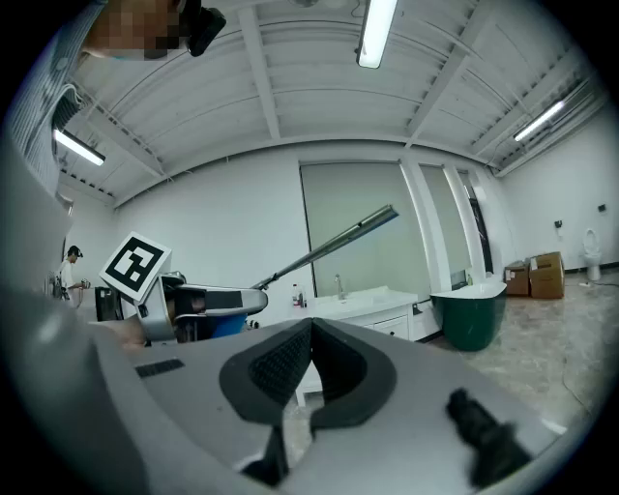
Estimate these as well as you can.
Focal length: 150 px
depth from camera for the spot at pixel (391, 262)
1.72 metres

What's the range from the camera to the spot at pixel (251, 267)?
1.58 metres

Checking: how far is the spot at pixel (423, 337) from my camera right now?
1.37 metres

Tell me the distance between the camera and the spot at pixel (224, 213).
1.67 metres

Straight-line distance, the spot at pixel (224, 213) to the spot at pixel (347, 209)?
1.57 metres

Would you say the spot at pixel (337, 271) lies more than 1 metre from where the camera is?
yes

Not the pixel distance, the real one: how far is the spot at pixel (391, 262) from the spot at pixel (337, 271)?
0.72 metres

